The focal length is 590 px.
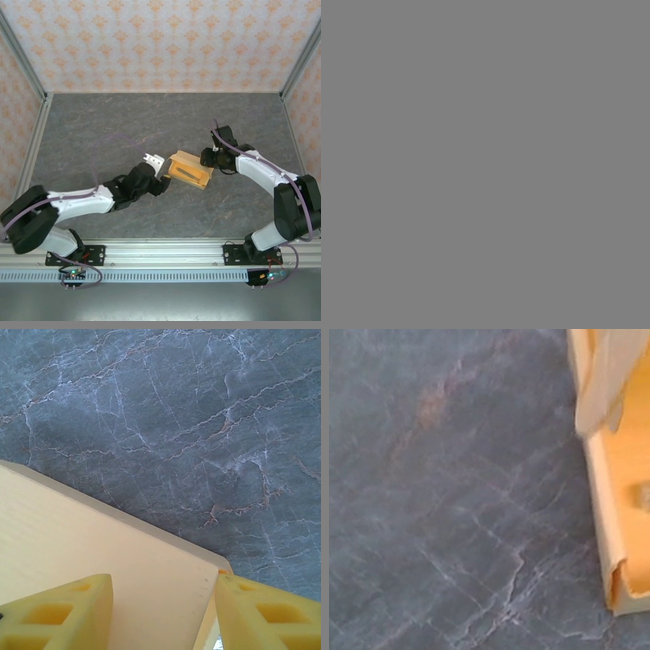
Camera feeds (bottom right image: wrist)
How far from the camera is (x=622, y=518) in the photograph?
0.678 ft

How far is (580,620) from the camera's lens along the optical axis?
193 mm

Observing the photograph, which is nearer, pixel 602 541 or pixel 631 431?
pixel 602 541

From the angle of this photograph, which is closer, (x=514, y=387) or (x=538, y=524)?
(x=538, y=524)

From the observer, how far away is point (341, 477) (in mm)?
231

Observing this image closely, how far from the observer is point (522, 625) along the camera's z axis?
0.641ft

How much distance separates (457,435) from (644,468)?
0.242 feet

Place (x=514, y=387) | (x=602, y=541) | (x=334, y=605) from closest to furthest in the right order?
(x=602, y=541) → (x=334, y=605) → (x=514, y=387)

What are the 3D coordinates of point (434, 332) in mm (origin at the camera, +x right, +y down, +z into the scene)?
(-23, -68, 264)

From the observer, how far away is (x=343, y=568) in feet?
0.698

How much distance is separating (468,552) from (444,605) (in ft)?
0.068

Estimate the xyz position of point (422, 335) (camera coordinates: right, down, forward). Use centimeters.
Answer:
(-2.8, -6.6, 26.4)

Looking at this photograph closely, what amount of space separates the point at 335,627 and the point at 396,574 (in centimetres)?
2.5

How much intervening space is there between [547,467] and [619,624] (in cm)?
6.6

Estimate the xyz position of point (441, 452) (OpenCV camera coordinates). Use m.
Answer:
(-0.018, -0.014, 0.233)

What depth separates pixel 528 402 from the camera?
0.788ft

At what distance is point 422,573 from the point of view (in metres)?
0.209

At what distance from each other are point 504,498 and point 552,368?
65mm

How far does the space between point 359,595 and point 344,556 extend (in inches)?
0.63

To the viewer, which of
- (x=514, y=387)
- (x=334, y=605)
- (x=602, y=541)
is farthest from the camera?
(x=514, y=387)

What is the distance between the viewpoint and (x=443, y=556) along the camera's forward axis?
21.1 cm

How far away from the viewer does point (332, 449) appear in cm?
23.8

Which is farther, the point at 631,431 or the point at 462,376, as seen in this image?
the point at 462,376
